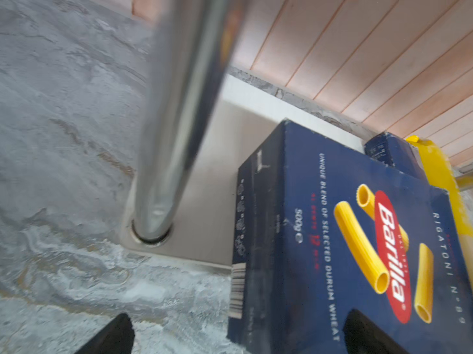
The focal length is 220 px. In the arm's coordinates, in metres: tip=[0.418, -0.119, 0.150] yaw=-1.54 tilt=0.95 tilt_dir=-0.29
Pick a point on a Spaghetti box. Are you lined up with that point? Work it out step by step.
Spaghetti box: at (346, 237)
Where the gripper would land if lowered straight down: (178, 313)
Offset right in the image ≈ 0.079 m
Offset up in the image ≈ 0.044 m
Image right, in the arm's axes = (cos(yaw), sin(yaw)) = (cos(-1.54), sin(-1.54)) = (0.031, -1.000)
Image up, in the arm's axes = (-sin(yaw), cos(yaw)) = (1.000, 0.031)
Move = offset right * image right + offset up * image up = 0.079 * (0.031, -1.000) + 0.044 * (1.000, 0.031) = (0.046, -0.078) m
Goal = tip + move = (0.418, -0.119) + (0.046, -0.078) = (0.464, -0.197) m
Distance to move = sqrt(0.046^2 + (-0.078)^2) = 0.091 m
Lined up (within 0.02 m)? 0.091 >= 0.02, so no
